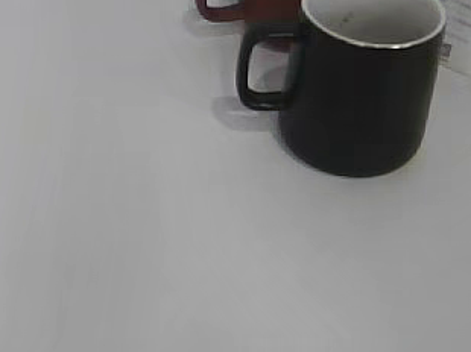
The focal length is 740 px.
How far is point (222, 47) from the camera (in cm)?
52.9
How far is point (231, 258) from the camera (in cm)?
39.3
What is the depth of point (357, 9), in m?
0.452
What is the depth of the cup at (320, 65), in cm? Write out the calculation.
Real size ~ 11.0 cm
Edge pixels: (240, 50), (432, 88)
Size in the image = sqrt((432 - 240)**2 + (88 - 50)**2) = 196 px
Depth = focal length * real size / size in the image = 740 * 11.0 / 196 = 41.5 cm
